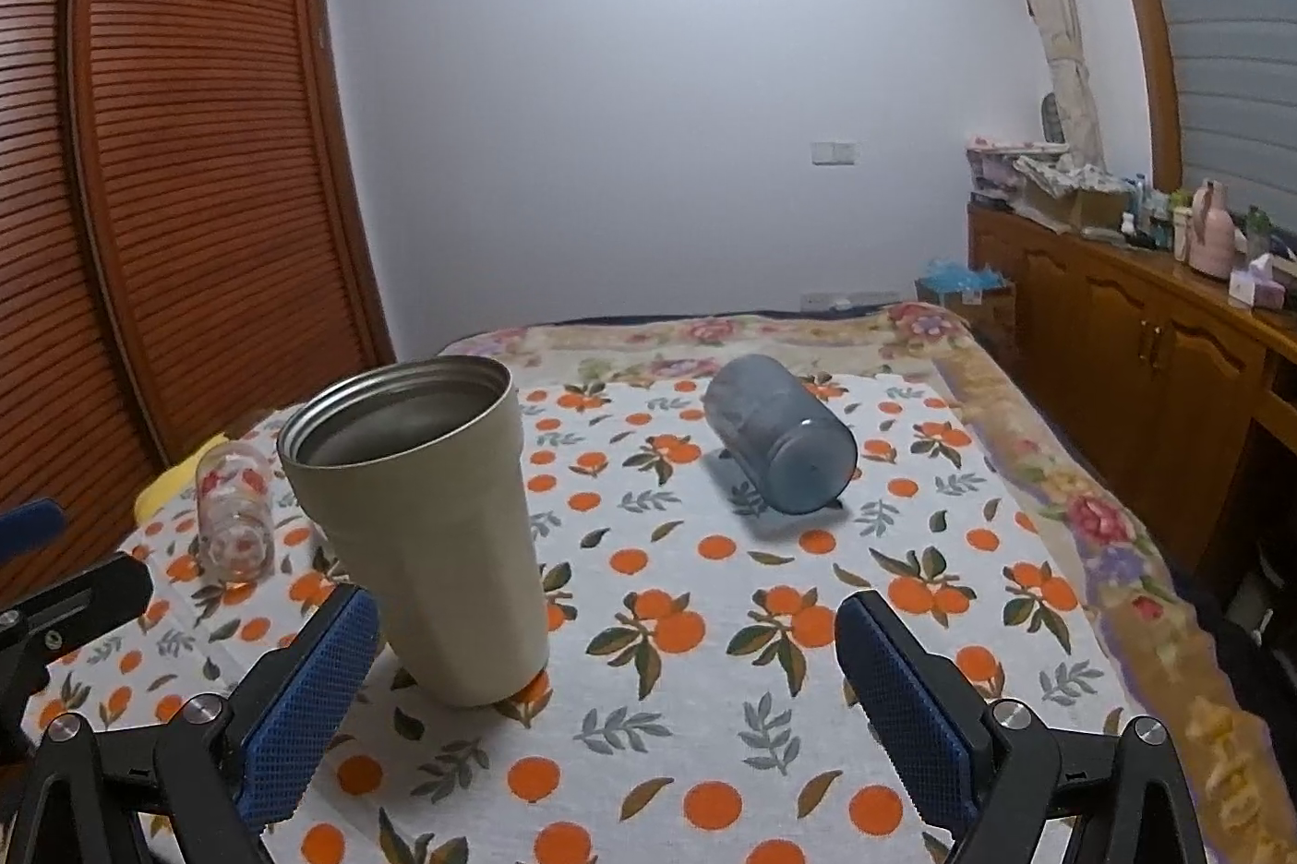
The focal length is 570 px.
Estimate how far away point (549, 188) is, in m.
2.114
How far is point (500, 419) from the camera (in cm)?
17.7
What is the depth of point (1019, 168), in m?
1.331
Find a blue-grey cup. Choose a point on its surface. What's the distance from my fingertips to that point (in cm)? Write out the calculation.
Where the fingertips would meet: at (611, 585), depth ≈ 12.9 cm
Blue-grey cup: at (780, 437), depth ≈ 29.4 cm
Ahead = object depth − fingertip depth = 29.4 − 12.9 = 16.5 cm
Right of the fingertips ≈ 9.1 cm
Down from the fingertips ≈ -3.2 cm
Straight-line distance = √(ahead² + right² + down²) = √(16.5² + 9.1² + (-3.2)²) = 19.1 cm
